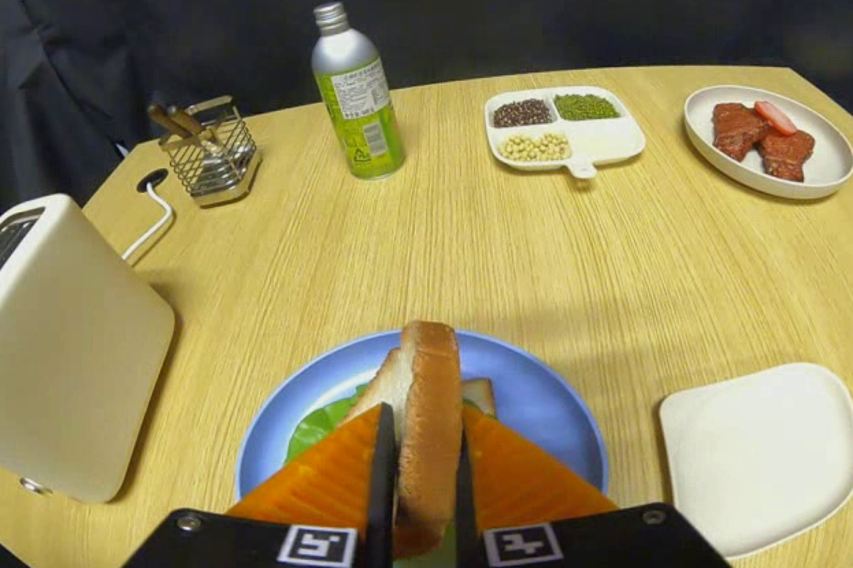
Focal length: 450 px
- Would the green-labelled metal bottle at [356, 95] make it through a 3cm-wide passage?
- nope
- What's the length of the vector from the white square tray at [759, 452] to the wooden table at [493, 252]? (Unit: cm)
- 26.0cm
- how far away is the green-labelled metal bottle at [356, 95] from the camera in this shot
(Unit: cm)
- 38.4cm
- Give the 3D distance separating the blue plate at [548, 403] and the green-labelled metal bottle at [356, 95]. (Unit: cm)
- 32.3cm
